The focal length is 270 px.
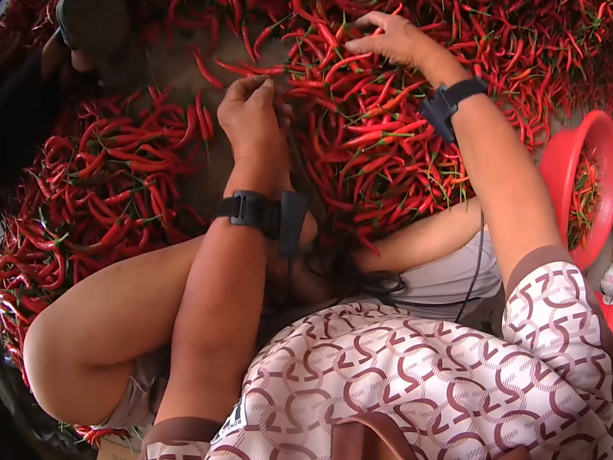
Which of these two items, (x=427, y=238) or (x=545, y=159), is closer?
(x=427, y=238)

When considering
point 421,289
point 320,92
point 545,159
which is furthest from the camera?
point 545,159

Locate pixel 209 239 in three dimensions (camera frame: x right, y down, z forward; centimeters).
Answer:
(-9.9, 1.0, 26.1)

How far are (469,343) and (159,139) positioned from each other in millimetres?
461

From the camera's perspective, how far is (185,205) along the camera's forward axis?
0.403 m

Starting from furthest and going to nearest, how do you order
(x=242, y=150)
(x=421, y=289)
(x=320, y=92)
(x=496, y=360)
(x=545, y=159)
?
(x=545, y=159) → (x=421, y=289) → (x=320, y=92) → (x=242, y=150) → (x=496, y=360)

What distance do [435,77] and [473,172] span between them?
0.120 m

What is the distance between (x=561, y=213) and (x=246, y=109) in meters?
0.630

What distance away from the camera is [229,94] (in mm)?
287

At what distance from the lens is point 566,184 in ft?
1.199

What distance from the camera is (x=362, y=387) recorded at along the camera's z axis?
0.172m

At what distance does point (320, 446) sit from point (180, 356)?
148 mm

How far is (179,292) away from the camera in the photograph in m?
0.253

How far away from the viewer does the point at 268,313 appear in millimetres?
441

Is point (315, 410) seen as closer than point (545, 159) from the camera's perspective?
Yes

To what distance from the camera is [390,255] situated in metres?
0.423

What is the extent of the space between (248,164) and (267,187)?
3.5cm

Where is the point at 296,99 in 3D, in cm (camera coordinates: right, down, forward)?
(-2.0, -19.5, 37.4)

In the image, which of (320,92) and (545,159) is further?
(545,159)

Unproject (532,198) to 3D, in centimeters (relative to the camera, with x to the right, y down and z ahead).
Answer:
(21.4, -3.0, 18.9)

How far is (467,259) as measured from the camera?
372mm

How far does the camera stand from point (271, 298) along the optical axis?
1.442 ft

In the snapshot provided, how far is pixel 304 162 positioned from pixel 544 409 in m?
0.403
